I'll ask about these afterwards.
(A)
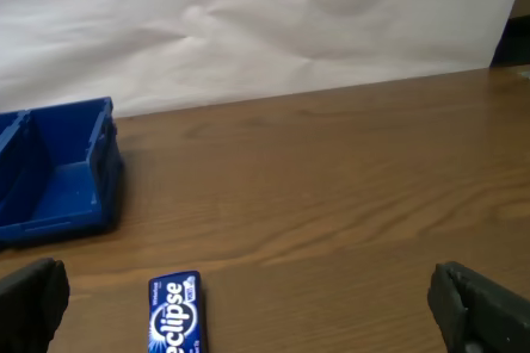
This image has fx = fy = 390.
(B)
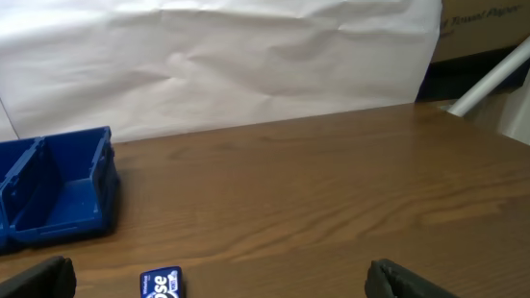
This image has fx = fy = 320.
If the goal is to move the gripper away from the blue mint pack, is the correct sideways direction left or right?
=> right
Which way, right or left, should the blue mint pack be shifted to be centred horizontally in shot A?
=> right
